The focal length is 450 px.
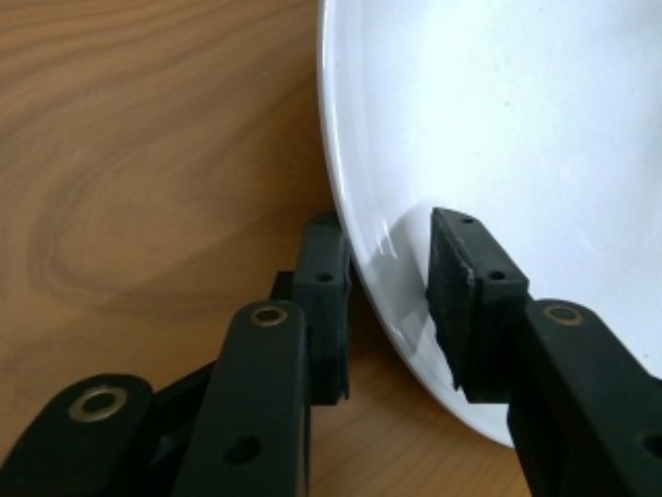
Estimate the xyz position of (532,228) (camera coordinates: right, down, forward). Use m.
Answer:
(0.066, -0.006, 0.141)

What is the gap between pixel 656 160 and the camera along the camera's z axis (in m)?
0.17

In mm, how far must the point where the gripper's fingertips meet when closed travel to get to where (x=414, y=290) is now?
8

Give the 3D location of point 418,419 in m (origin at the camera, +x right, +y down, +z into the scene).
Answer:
(0.025, 0.048, 0.123)

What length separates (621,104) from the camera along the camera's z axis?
16.2cm

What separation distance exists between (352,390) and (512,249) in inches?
2.56

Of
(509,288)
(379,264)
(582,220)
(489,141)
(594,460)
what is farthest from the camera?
(582,220)

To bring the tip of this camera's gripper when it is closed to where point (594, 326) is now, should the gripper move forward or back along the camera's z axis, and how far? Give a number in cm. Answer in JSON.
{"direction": "back", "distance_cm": 4.4}

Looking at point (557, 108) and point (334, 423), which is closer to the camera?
point (334, 423)

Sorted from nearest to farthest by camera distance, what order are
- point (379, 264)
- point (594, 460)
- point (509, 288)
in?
point (594, 460), point (509, 288), point (379, 264)

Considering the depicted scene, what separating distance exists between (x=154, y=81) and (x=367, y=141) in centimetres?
6.1

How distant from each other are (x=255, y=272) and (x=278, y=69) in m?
0.06

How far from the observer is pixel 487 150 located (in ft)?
0.42

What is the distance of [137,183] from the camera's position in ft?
0.37

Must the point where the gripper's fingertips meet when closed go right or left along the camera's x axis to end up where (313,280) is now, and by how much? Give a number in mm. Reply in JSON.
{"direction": "left", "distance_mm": 21}

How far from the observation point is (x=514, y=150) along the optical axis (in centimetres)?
13.6

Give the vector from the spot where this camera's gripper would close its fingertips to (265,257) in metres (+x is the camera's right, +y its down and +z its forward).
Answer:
(-0.034, -0.004, 0.007)

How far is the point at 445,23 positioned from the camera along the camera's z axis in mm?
112

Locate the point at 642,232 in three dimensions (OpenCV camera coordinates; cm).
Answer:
(12.2, -0.6, 16.8)

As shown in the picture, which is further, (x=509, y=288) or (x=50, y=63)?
(x=50, y=63)

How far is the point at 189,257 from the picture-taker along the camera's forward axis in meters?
0.11

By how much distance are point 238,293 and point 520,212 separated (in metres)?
0.09

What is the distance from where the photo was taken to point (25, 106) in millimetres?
107

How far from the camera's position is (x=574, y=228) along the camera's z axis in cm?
15.3

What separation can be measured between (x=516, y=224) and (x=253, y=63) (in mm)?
93

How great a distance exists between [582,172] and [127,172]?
14.7cm

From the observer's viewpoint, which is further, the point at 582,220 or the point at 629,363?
the point at 582,220
